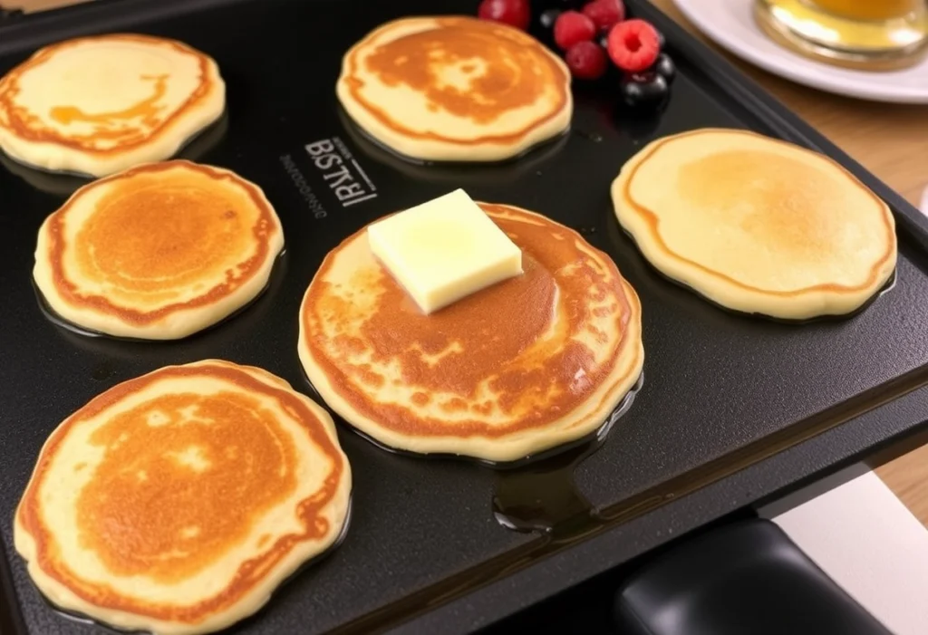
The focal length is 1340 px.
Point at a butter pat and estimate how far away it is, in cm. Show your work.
Pixel: (443, 250)
Edges: (370, 243), (519, 258)
Size in the image = sqrt((519 - 370)^2 + (258 - 243)^2) = 150 px
Actual size: about 4.7 cm
Depth = focal length * actual size / size in the image = 1340 * 4.7 / 150 = 42.0 cm
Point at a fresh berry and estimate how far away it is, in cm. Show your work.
Pixel: (633, 45)
Edges: (627, 20), (640, 72)
Size in the image = sqrt((640 - 627)^2 + (72 - 20)^2) = 54 px
Actual size: about 2.0 cm
Depth = focal length * actual size / size in the image = 1340 * 2.0 / 54 = 49.6 cm
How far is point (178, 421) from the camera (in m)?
0.382
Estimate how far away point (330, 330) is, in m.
0.408
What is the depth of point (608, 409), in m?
0.395
